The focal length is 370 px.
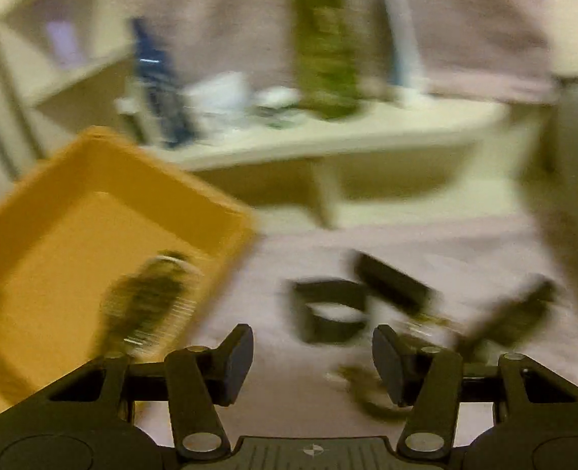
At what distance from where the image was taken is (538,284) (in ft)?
0.627

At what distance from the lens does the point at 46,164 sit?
12.58 inches

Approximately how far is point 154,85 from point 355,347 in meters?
0.315

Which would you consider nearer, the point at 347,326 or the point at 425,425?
the point at 425,425

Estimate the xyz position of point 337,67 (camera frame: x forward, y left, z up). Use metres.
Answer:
(0.301, -0.040, 0.143)

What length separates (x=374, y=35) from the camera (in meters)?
0.311

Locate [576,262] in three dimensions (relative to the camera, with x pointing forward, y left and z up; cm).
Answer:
(23.9, -22.7, -2.1)

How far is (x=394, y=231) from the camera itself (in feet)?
1.107

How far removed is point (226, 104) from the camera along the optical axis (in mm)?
346

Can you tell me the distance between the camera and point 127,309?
30.9 centimetres

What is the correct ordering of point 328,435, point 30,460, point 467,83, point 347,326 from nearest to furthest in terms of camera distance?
point 30,460 < point 328,435 < point 347,326 < point 467,83

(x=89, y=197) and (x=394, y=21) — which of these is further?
(x=89, y=197)

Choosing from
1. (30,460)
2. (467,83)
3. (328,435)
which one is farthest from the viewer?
(467,83)

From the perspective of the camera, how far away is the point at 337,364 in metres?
0.245

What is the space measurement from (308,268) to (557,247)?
0.218m

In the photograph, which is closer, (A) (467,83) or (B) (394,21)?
(B) (394,21)

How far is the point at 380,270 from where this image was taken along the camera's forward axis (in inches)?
10.87

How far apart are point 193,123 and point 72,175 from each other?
14.2 cm

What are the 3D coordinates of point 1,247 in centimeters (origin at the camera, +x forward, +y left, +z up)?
(28.1, 26.9, -1.0)

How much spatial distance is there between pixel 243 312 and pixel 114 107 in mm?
345

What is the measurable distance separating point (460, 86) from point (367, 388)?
270 mm

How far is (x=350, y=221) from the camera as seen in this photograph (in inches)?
14.81

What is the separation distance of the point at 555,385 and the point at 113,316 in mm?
325
